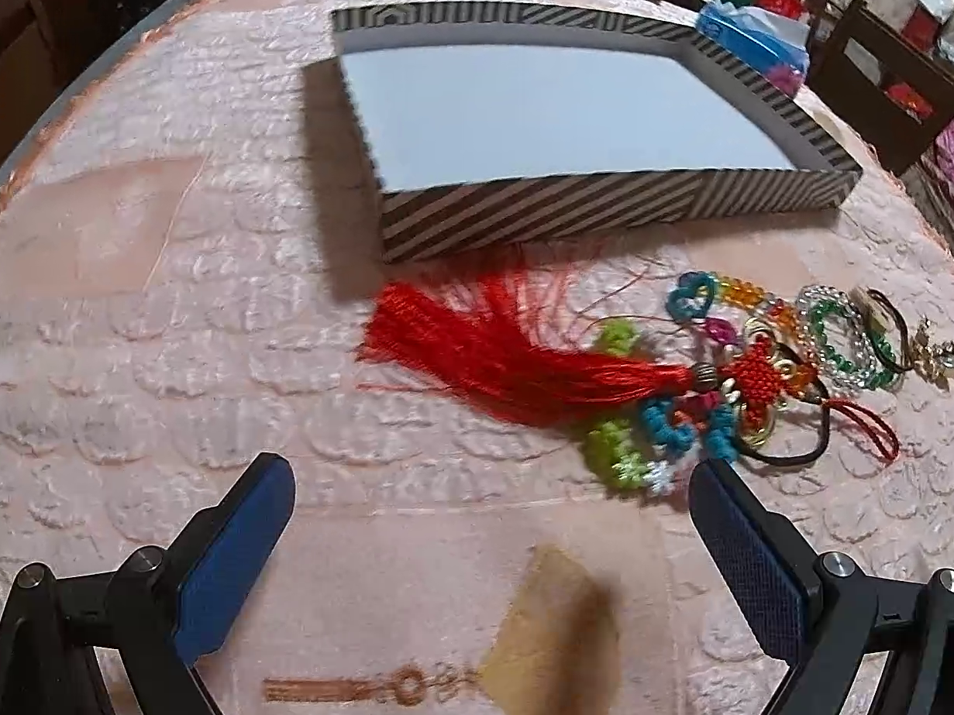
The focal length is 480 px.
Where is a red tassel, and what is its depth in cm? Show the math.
Location: (486, 352)
Edges: (383, 290), (640, 399)
Size in the image = √((640 − 383)² + (399 − 290)²) = 279 px
True size ≈ 9.9 cm
Distance = focal length × true size / size in the image = 480 × 9.9 / 279 = 17.0 cm
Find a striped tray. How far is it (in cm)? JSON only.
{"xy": [511, 122], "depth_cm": 25.6}
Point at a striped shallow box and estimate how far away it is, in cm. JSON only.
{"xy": [464, 216], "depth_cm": 17.6}
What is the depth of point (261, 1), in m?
0.370
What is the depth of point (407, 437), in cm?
14.8
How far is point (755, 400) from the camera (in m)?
0.161
